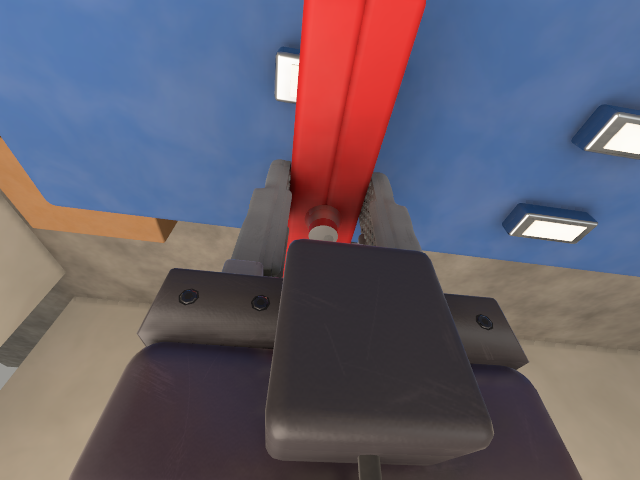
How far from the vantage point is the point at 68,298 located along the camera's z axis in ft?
5.862

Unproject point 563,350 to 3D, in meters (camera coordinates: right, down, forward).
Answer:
(1.819, 0.826, 2.014)

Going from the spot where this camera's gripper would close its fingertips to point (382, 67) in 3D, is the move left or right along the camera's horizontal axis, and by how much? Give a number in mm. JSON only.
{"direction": "right", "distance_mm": 20}

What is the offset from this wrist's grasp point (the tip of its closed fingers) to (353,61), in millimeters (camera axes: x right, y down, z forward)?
(9, -38, -52)

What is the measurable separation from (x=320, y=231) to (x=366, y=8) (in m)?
0.092

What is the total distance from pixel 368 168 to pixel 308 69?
0.167 feet

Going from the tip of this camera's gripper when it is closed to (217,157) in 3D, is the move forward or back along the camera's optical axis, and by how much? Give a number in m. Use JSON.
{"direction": "forward", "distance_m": 0.067}

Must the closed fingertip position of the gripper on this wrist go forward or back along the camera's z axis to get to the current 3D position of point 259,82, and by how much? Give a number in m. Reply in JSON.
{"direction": "forward", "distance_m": 0.027}

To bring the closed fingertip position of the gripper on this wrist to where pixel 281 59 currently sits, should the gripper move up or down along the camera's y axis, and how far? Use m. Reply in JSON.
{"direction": "up", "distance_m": 0.075}

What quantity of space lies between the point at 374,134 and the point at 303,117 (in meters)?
0.033

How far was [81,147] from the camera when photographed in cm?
21.9

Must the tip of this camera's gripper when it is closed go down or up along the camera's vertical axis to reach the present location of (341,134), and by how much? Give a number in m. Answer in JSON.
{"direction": "up", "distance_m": 0.018}

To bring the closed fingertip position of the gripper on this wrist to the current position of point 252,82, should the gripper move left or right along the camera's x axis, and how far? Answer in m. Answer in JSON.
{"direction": "left", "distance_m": 0.050}

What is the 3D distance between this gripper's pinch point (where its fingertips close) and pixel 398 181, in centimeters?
10.3

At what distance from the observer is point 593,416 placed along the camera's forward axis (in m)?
1.704

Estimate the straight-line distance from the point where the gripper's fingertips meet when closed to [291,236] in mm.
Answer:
37

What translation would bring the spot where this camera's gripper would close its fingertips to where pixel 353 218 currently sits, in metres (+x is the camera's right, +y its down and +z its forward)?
(0.015, 0.018, 0.000)

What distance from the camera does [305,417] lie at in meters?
0.034

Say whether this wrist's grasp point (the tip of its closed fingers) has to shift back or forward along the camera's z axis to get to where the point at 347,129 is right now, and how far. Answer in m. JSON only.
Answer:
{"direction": "back", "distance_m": 0.035}

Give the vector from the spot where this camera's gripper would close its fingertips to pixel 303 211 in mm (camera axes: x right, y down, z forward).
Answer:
(-13, 14, -3)
